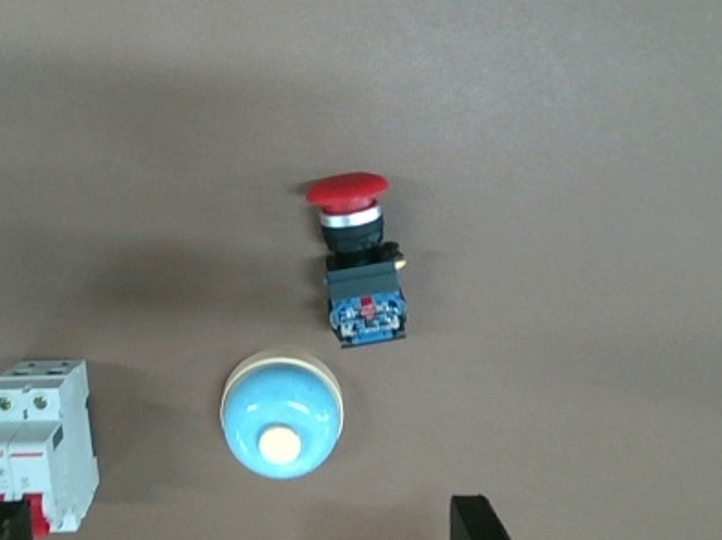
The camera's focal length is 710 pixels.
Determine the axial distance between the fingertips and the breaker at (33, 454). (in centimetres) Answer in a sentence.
The gripper's remaining advance to be level with the breaker at (33, 454) is 14.8 centimetres.
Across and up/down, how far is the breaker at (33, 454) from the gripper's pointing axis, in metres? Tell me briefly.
Shift 0.101 metres left and 0.048 metres down.
